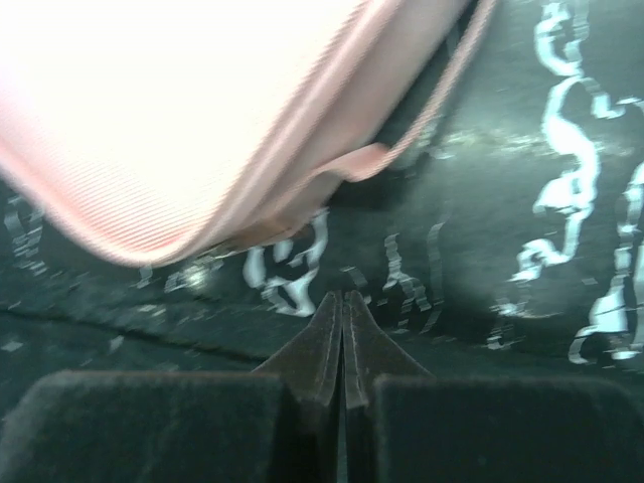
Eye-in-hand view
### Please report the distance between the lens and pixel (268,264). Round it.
Roughly 24 cm.

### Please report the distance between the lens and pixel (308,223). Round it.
Roughly 23 cm.

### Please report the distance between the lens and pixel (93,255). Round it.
Roughly 27 cm.

